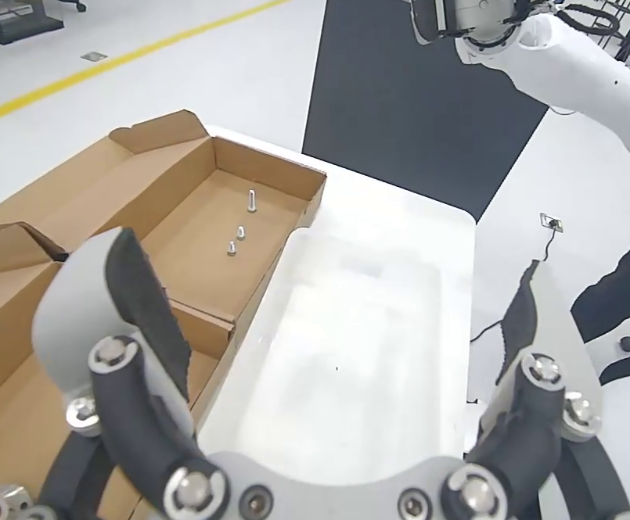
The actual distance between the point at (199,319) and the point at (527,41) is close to 53 centimetres.
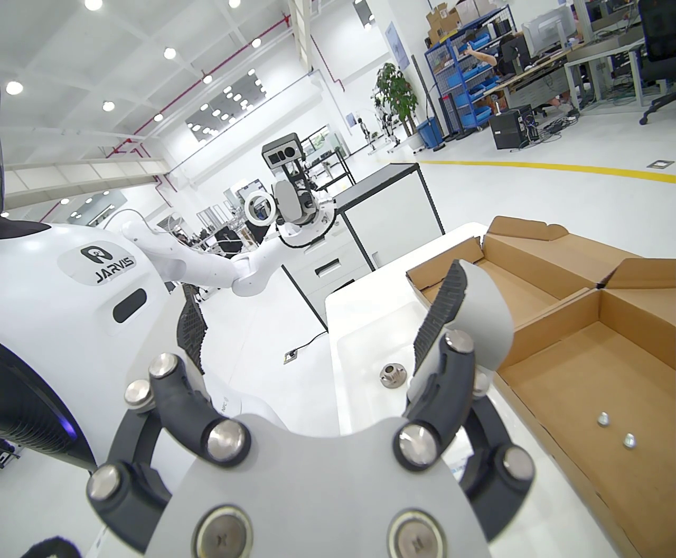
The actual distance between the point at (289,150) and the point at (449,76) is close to 482 centimetres.
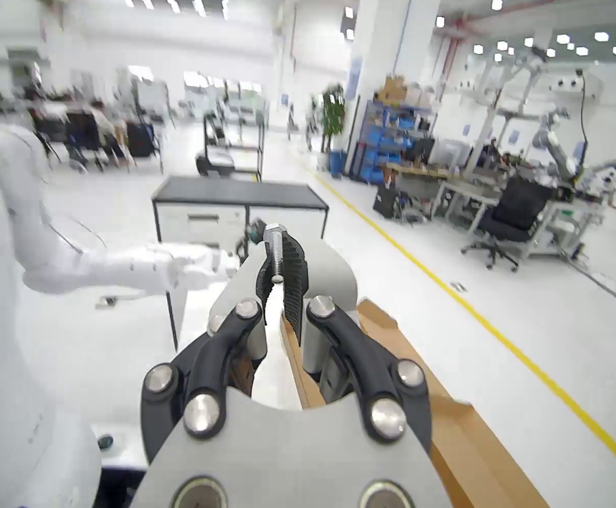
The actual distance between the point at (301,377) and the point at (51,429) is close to 46 centimetres.
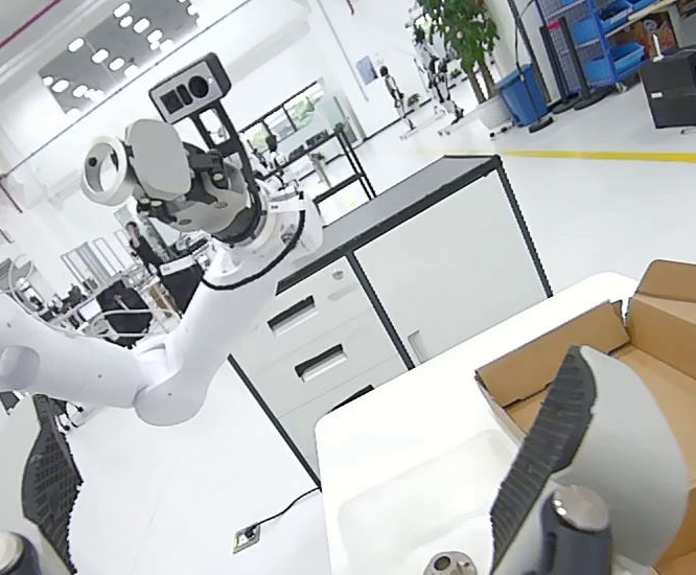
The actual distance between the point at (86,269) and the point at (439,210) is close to 597 centimetres.
